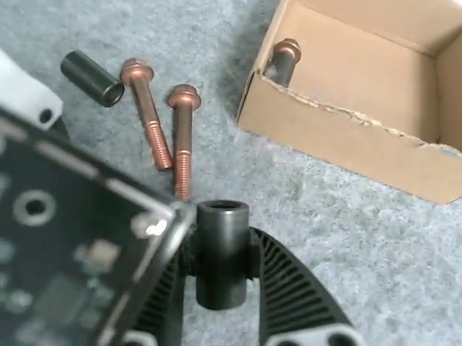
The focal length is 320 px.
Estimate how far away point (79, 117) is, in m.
0.187
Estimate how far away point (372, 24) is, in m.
0.279
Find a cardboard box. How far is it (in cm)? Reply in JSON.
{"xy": [338, 141], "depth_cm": 18.9}
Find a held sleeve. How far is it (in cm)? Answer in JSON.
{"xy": [221, 271], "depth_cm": 11.2}
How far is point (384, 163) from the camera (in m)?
0.194
